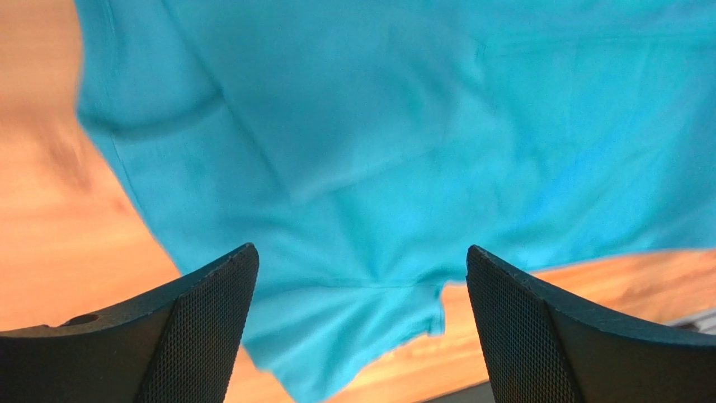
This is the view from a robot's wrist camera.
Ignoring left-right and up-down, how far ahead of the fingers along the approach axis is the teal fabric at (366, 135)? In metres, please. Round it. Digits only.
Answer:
0.10
